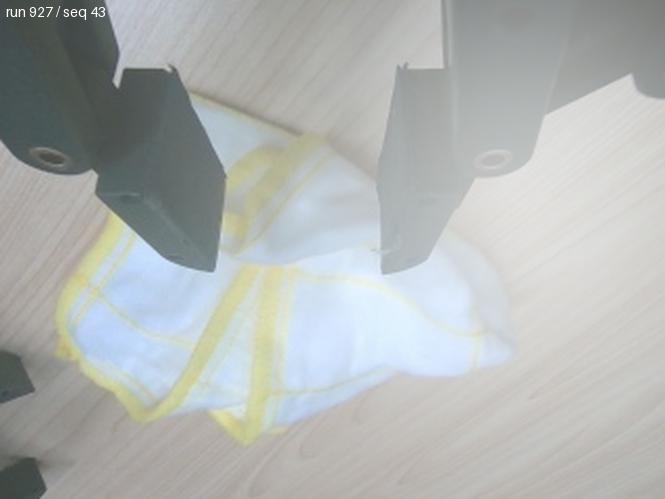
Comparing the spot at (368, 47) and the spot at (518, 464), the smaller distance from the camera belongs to the spot at (368, 47).
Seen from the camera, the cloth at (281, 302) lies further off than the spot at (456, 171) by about 0.092 meters.
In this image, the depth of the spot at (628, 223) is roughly 0.184 meters.
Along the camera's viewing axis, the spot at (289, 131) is 0.161 meters out.
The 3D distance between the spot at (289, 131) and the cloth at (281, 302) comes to 0.062 meters.
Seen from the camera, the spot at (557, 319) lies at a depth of 0.209 meters.
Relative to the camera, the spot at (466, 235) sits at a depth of 0.185 meters.
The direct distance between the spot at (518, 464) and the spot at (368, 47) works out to 0.252 meters.
